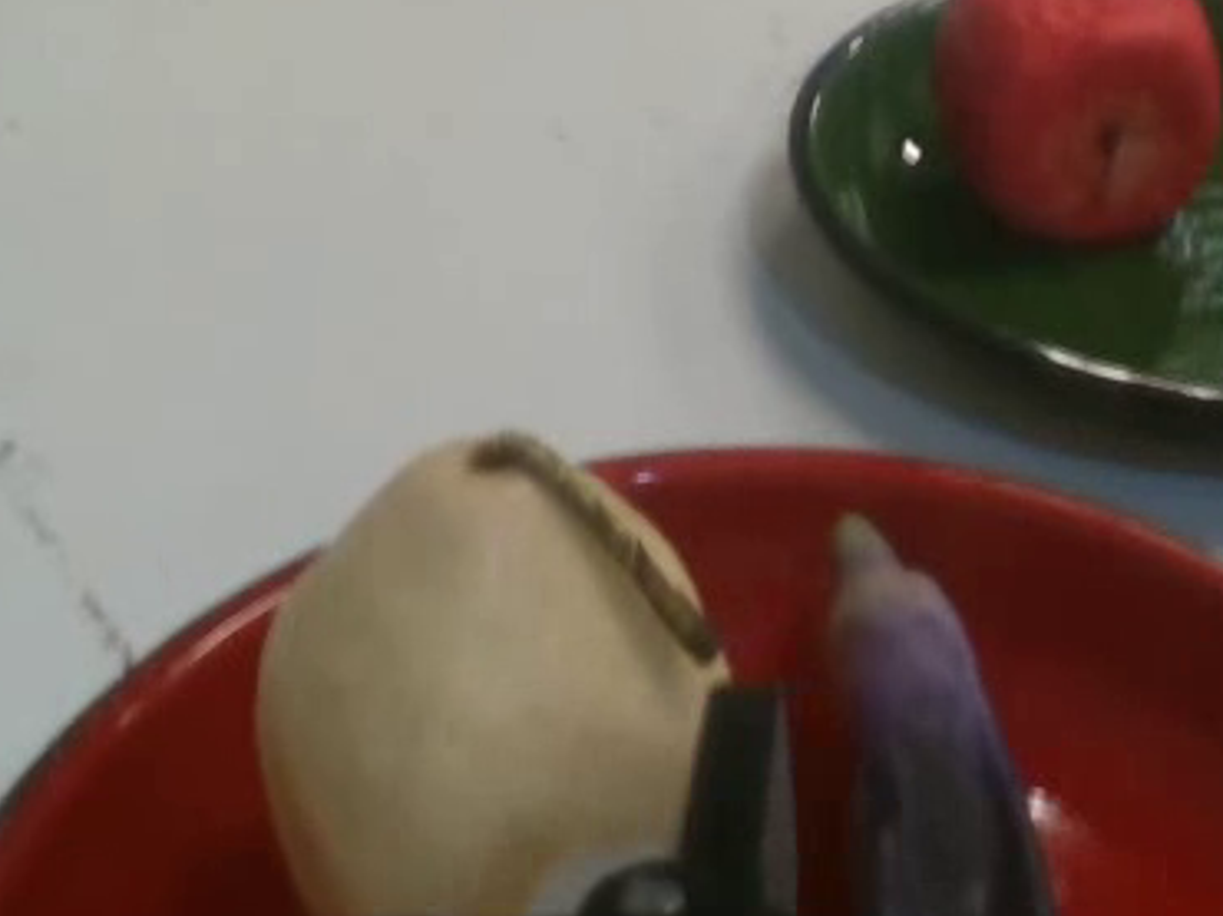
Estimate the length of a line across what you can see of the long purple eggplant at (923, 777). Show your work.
Actual size ≈ 2.4 cm
Opposite edges: (859, 790), (1008, 760)
Apparent size = √((1008 − 859)² + (790 − 760)²) = 152 px
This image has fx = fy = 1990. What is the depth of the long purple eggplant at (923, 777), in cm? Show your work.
Depth = focal length × actual size ÷ apparent size = 1990 × 2.4 ÷ 152 = 31.4 cm
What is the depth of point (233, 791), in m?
0.325
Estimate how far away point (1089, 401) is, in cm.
43.8
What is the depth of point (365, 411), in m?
0.437
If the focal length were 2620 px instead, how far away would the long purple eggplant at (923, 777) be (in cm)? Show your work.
Depth = focal length × actual size ÷ apparent size = 2620 × 2.4 ÷ 152 = 41.4 cm
